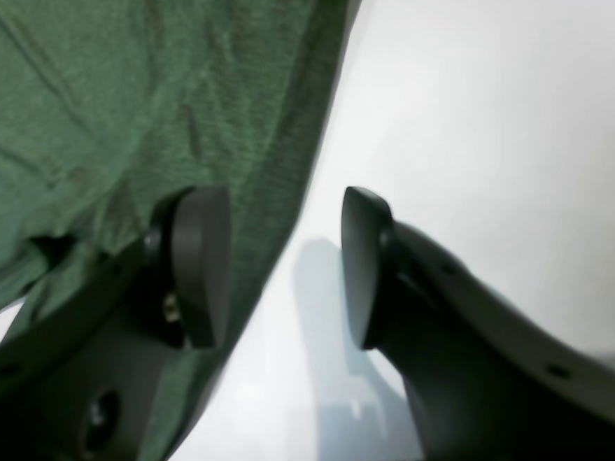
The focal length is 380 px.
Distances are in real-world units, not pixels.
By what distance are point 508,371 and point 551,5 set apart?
142 mm

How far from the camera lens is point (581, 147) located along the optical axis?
5.16 inches

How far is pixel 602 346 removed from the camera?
12.4 centimetres

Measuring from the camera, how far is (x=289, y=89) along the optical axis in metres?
0.179

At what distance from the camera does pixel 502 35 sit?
0.144 meters

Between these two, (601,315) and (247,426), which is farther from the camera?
(247,426)

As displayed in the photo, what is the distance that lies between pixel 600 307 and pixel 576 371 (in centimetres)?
9.1

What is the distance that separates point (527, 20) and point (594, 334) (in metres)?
0.112

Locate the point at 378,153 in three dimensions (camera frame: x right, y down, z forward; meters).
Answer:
(0.030, -0.032, 0.163)

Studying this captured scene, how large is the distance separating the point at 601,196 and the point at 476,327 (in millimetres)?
99

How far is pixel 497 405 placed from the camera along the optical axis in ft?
0.191

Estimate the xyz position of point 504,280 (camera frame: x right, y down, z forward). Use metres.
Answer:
(0.071, 0.018, 0.138)

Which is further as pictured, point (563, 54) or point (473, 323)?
point (563, 54)

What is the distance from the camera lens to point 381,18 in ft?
0.540

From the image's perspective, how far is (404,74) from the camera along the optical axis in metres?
0.159

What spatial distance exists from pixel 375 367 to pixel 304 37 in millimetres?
149

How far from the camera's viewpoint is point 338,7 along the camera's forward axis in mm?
171

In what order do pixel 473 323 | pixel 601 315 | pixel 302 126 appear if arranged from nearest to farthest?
pixel 473 323, pixel 601 315, pixel 302 126

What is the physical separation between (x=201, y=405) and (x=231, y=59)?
0.178 metres

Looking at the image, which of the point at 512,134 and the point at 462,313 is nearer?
the point at 462,313

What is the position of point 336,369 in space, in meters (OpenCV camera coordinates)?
(0.012, 0.060, 0.165)

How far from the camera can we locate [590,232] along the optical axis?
12.8cm

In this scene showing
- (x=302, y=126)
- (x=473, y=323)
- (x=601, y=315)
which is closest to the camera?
(x=473, y=323)
